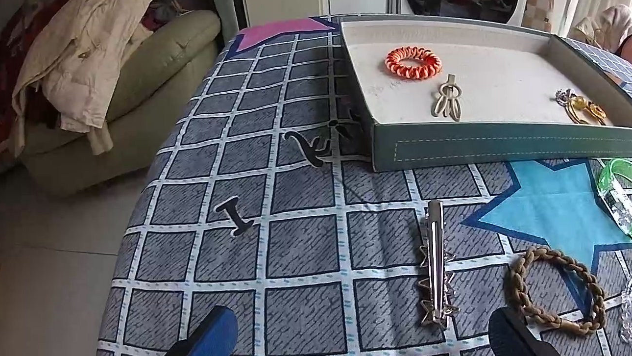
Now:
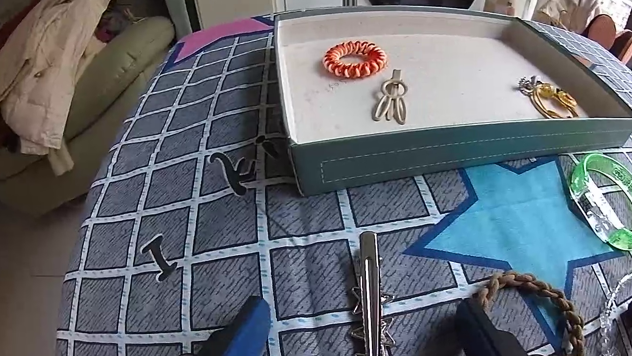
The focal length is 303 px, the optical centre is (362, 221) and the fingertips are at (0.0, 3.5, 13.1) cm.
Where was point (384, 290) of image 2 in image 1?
[446, 250]
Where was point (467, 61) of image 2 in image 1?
[511, 72]
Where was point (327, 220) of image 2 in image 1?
[397, 192]
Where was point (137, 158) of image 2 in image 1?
[208, 131]
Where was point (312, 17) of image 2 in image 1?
[372, 22]
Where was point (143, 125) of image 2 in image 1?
[211, 104]
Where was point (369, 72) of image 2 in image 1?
[427, 75]
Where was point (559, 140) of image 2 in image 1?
[588, 145]
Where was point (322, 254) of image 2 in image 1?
[393, 218]
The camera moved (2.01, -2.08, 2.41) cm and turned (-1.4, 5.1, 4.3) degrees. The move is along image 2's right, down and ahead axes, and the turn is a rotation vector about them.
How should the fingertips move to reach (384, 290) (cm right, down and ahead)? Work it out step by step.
Same point in image 1: (446, 250)
Lens distortion: small
Corrected for the turn = (446, 250) rotated by (1.4, -5.1, -4.3) degrees = (419, 237)
Disparity in y = 237 - 290 = -53 px
Pixels from centre = 237 - 221 = 16 px
Depth = (focal length × move down - pixels from centre × move ahead) / disparity = (303 × (-2.08) - 16 × 2.41) / (-53) = (-630.24 - 38.56) / (-53) = -668.8 / (-53) = 12.6 cm
Right of the camera = (x - centre x) × depth / focal length = (384 - 362) × 12.6 / 303 = 0.9 cm
Down from the camera = (y - centre y) × depth / focal length = (290 - 221) × 12.6 / 303 = 2.9 cm
From the fingertips = (right, down, depth) - fingertips = (0.9, 2.9, 12.6) - (0.0, 3.5, 13.1) = (0.9, -0.6, -0.5) cm
Between the fingers? yes
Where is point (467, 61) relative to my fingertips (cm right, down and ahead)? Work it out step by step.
Same point in image 1: (511, 72)
Lens distortion: too large to triangulate
Estimated depth ≈ 24.8 cm
Right of the camera ≈ 10.1 cm
Down from the camera ≈ -15.3 cm
From the fingertips = (right, down, depth) - fingertips = (10.1, -15.3, 24.8) - (0.0, 3.5, 13.1) = (10.1, -18.8, 11.7) cm
Between the fingers? no
